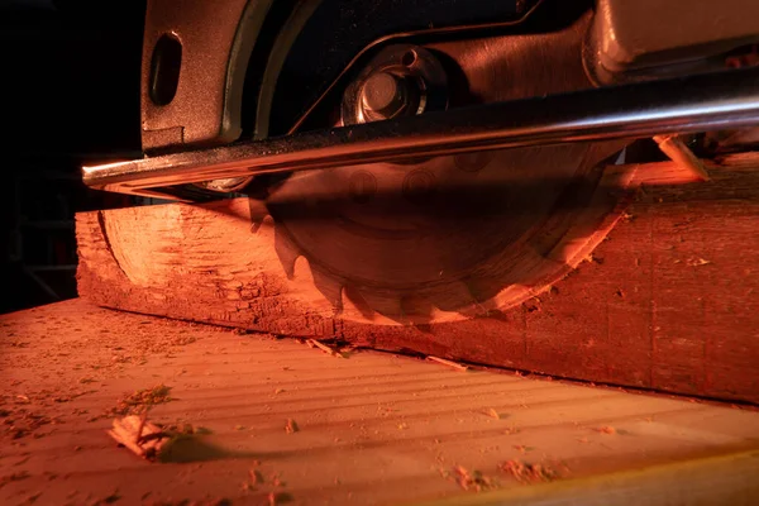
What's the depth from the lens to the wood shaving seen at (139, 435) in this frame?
13.4 centimetres
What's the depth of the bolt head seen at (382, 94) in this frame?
18.8 centimetres
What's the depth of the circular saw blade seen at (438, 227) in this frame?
19.7 centimetres
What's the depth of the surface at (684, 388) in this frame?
15.9 centimetres
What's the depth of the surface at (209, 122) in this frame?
18.5 centimetres
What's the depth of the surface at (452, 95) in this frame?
19.8 centimetres
